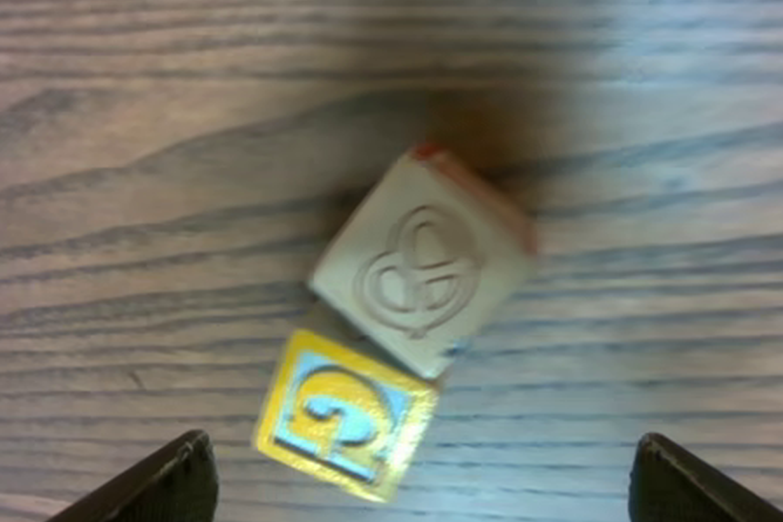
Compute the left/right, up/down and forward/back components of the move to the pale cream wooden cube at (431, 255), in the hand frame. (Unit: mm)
2 mm to the right, then 31 mm up, then 15 mm forward.
